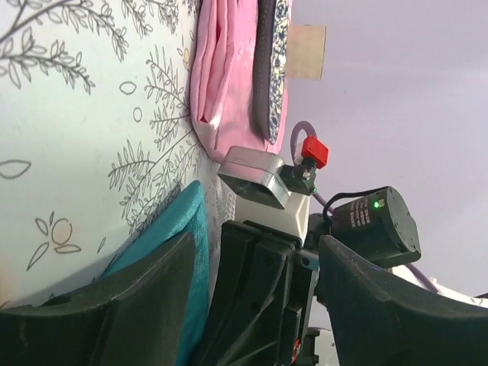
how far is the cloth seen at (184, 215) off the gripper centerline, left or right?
left: 3.3 cm

